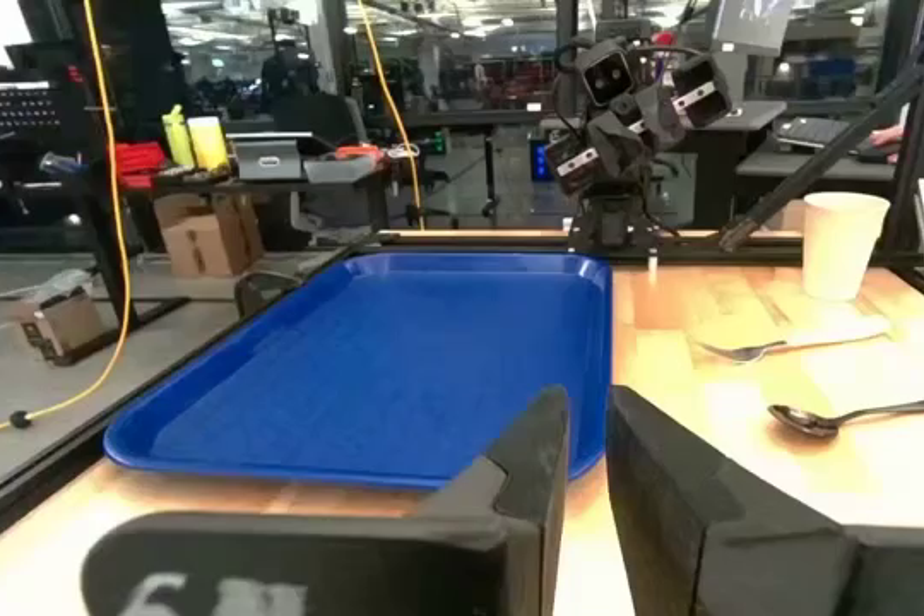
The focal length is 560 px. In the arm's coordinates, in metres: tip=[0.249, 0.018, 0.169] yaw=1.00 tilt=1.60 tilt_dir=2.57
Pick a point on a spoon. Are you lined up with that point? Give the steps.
Spoon: at (818, 426)
Where the gripper would land if it went straight down: below the image
Error right in the image ≈ 0.188 m
Error up in the image ≈ 0.241 m
Image right, in the arm's axes = (cos(yaw), sin(yaw)) = (cos(1.00), sin(1.00)) = (0.540, 0.841)
Image up, in the arm's axes = (-sin(yaw), cos(yaw)) = (-0.841, 0.540)
Move = error right · image right + error up · image up = 0.188 · (0.540, 0.841) + 0.241 · (-0.841, 0.540) = (-0.101, 0.288) m
Goal = tip + move = (0.249, 0.018) + (-0.101, 0.288) = (0.148, 0.306) m
Length of the move = √((-0.101)² + 0.288²) = 0.305 m
Lined up (within 0.02 m)? 0.305 ≥ 0.02, so no
